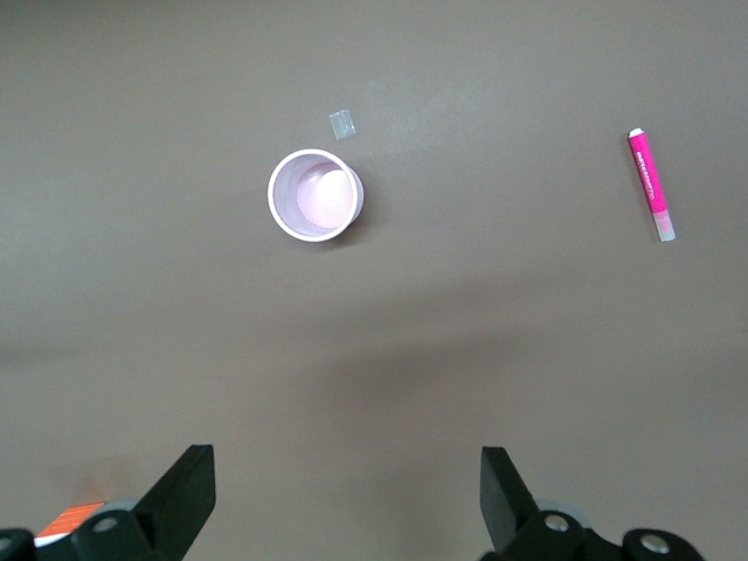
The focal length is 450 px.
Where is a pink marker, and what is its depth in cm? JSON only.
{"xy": [637, 139], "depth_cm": 49.9}
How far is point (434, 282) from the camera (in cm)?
55.3
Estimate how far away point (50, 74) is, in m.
0.54
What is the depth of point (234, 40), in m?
0.51
